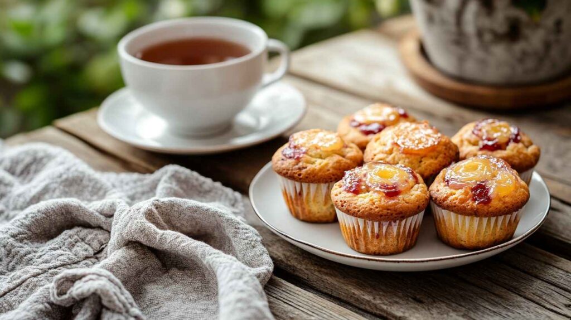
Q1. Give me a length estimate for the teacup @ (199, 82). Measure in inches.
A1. 5.6 inches.

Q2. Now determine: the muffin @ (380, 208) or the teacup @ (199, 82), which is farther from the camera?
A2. I think the teacup.

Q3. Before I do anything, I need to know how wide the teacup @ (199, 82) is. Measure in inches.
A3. About 3.9 inches, judging by the image.

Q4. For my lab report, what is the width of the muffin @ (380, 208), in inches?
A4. I'd estimate 2.6 inches.

